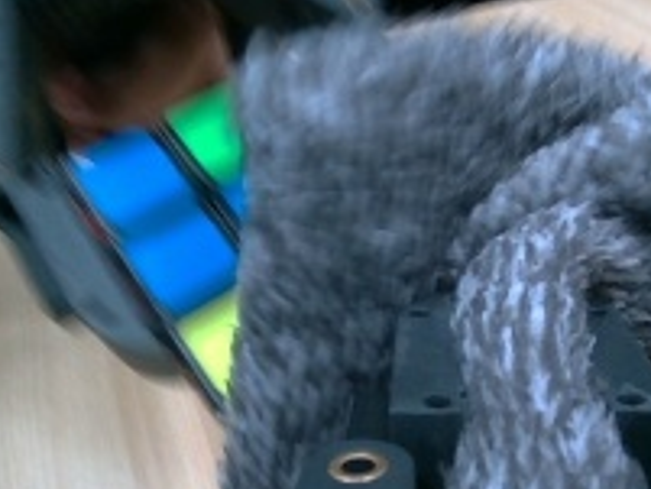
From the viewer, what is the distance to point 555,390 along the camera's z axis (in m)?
0.071

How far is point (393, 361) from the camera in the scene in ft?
0.270

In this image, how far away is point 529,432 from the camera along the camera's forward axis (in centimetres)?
6.8

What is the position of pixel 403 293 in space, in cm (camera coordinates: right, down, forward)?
(1.0, 0.6, 9.0)

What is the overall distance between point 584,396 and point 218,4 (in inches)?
5.46

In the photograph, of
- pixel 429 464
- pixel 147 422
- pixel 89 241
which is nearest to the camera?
pixel 429 464

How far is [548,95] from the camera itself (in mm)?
88

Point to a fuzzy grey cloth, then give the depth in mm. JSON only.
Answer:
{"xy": [536, 315], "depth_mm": 79}

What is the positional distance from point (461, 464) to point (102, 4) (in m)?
0.144

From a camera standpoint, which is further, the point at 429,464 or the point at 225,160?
the point at 225,160

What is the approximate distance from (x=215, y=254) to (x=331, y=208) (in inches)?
1.60

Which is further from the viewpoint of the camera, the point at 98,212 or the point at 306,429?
the point at 98,212

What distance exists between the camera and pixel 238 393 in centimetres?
9.2

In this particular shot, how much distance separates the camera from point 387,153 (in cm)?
8.8

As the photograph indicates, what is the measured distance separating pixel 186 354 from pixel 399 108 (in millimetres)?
56

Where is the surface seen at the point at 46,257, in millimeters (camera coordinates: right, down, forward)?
(-45, 3, 126)

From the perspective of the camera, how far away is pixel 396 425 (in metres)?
0.074

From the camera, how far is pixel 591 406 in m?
0.070
